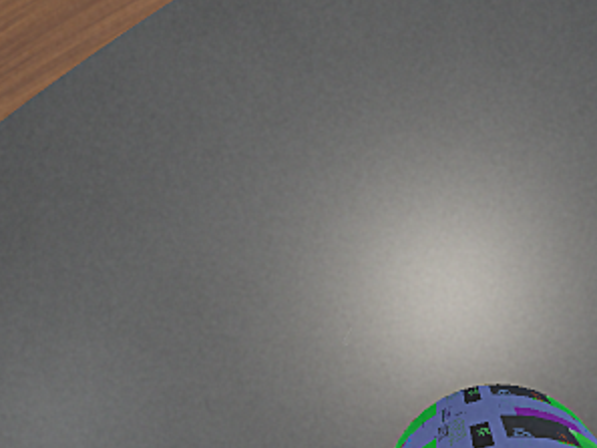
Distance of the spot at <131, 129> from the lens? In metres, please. About 0.272 meters
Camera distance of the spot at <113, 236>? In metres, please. About 0.273 meters
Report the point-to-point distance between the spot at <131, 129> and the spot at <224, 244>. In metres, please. About 0.052 meters
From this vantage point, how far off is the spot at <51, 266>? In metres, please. About 0.277 meters
